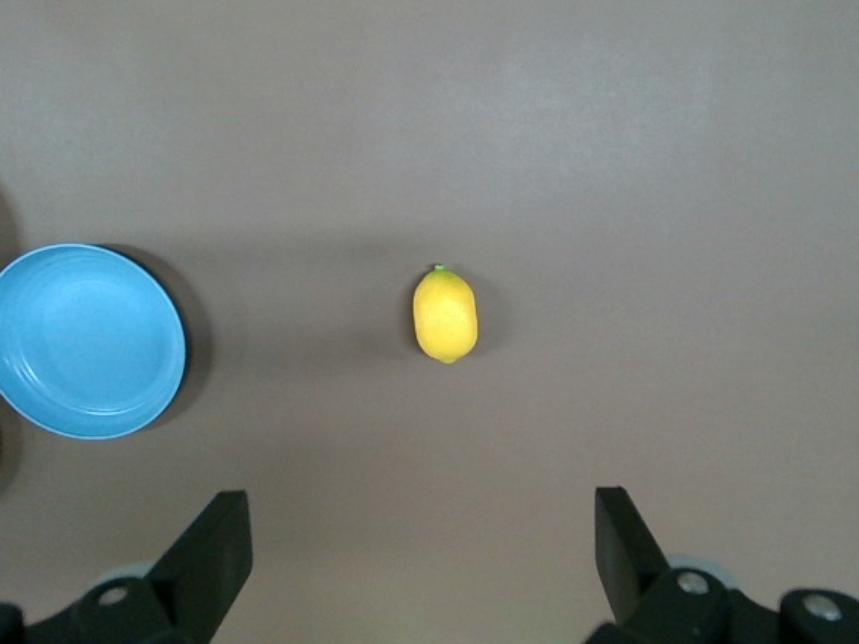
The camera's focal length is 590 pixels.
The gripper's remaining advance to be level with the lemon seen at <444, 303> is 14.5 in.
